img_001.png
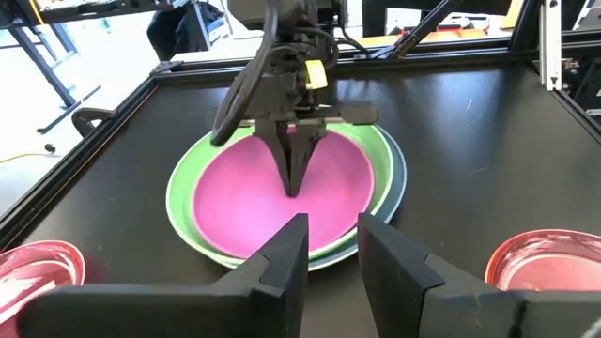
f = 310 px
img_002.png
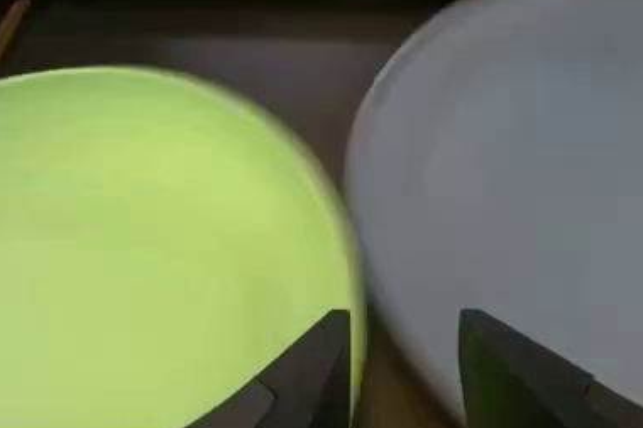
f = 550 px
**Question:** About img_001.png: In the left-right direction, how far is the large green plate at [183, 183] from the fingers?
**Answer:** Probably 144 mm to the left.

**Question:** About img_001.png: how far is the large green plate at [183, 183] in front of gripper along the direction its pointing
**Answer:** I'd say 215 mm.

